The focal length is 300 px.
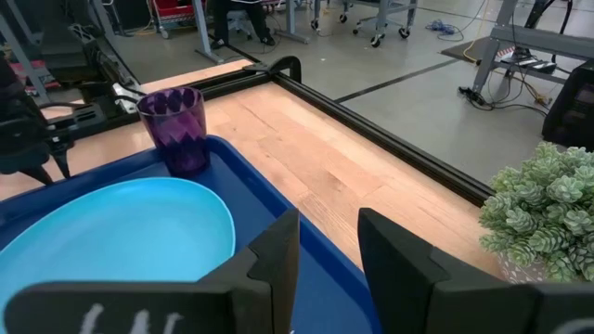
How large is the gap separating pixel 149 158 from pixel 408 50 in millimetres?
3484

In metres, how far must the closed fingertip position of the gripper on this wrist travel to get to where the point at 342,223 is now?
0.281

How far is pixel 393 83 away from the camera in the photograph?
2671 mm

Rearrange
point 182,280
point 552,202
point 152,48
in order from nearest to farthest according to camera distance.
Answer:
1. point 552,202
2. point 182,280
3. point 152,48

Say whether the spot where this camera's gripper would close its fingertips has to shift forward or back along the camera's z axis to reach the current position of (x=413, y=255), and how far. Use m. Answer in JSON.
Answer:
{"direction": "back", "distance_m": 0.040}

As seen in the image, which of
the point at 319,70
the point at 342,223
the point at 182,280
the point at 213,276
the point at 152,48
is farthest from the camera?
the point at 152,48

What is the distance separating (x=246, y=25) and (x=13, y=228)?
3737mm

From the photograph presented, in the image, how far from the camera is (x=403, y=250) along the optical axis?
0.072m

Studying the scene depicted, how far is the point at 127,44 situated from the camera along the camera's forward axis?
3.621 meters

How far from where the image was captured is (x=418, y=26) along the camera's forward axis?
13.342ft

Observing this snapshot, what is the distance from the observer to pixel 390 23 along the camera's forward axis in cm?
403.5

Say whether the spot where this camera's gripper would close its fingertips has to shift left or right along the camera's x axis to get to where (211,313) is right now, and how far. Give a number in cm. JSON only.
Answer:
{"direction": "left", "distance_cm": 2.1}

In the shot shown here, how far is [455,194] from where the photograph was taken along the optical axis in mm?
417

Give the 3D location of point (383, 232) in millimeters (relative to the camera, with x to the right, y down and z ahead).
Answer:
(24, 18, 83)

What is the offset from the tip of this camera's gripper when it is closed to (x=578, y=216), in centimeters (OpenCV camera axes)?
(20.6, 1.8, 12.1)

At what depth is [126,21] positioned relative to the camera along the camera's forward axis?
12.016ft

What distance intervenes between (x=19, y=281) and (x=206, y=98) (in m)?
0.442

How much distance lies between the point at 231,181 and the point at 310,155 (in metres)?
0.134

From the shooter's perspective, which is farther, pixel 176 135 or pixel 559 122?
pixel 559 122

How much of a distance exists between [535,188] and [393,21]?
4346 mm

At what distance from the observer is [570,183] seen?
236 mm

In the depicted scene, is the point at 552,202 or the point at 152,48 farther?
the point at 152,48

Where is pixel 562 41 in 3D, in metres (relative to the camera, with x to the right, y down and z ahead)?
(1.660, -0.801, 1.867)

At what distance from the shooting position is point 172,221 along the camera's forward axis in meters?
0.380

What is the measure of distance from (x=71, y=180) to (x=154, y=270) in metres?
0.199

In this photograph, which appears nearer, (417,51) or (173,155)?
(173,155)

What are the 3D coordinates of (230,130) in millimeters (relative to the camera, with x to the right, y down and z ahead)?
(-125, -72, 557)
